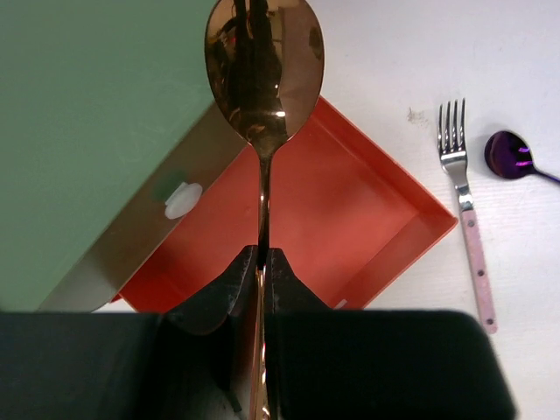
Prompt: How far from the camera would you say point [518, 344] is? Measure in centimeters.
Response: It's 31.2 cm away.

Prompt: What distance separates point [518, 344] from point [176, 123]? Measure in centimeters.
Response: The distance is about 35.6 cm.

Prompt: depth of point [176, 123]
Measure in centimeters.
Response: Somewhere near 12.4 cm.

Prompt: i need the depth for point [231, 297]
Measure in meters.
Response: Close to 0.089 m.

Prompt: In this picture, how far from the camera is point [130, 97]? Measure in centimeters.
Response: I'd say 12.7 cm.

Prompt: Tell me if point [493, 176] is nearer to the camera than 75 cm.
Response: Yep.

